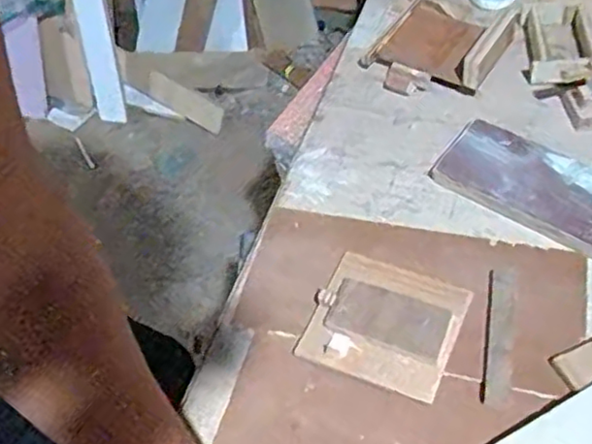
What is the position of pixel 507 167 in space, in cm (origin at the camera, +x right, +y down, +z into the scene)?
(22.2, -5.8, 65.9)

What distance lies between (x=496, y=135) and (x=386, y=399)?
1.054 feet

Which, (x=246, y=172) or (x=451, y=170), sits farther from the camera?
(x=246, y=172)

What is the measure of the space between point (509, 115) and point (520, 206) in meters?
0.14

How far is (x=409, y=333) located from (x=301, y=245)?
156 mm

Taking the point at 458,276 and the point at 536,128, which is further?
the point at 536,128

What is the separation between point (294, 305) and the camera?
0.61 m

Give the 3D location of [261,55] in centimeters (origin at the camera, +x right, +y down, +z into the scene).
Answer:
(-10.6, -52.0, 201.4)

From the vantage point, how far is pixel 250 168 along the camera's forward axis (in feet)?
5.64

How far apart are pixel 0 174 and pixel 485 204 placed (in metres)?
0.48

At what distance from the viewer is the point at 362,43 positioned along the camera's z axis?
83.1cm

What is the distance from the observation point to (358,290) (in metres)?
0.59

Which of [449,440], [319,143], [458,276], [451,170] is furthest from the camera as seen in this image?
[319,143]

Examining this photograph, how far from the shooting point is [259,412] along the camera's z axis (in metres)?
0.57

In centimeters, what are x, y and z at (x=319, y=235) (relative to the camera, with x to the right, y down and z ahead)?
(2.5, 1.3, 66.5)

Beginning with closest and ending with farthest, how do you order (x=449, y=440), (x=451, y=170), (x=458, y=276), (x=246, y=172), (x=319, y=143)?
(x=449, y=440) < (x=458, y=276) < (x=451, y=170) < (x=319, y=143) < (x=246, y=172)

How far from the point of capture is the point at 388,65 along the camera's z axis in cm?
79.0

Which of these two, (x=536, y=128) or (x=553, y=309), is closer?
(x=553, y=309)

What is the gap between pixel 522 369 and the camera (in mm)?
536

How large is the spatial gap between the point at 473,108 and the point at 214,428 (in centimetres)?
44.2

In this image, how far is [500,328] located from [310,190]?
0.26m

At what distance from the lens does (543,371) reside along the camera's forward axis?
1.739ft

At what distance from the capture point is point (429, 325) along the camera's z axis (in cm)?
55.7
